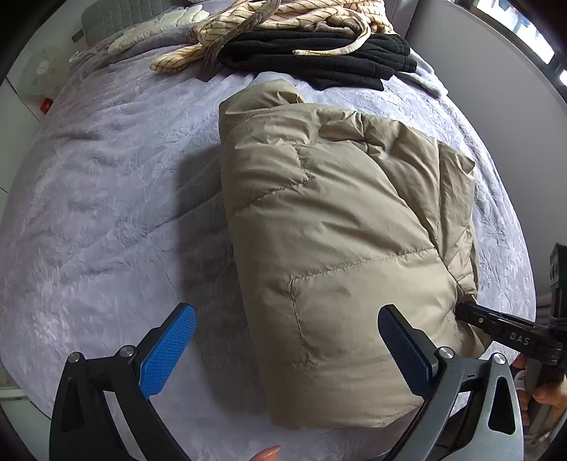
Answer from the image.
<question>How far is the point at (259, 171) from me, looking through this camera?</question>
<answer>7.0 in</answer>
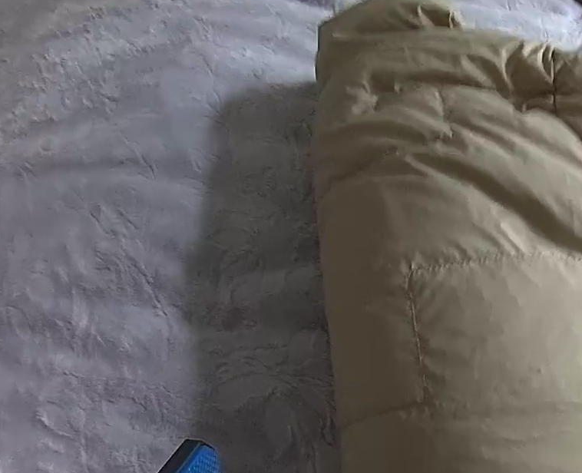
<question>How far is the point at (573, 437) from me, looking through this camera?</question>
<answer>5.3 in</answer>
